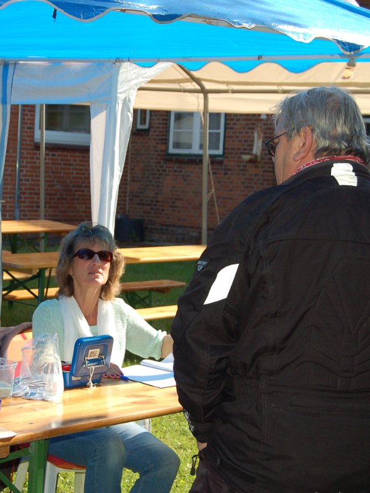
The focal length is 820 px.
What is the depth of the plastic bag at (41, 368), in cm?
325.0
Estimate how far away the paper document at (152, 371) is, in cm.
371.7
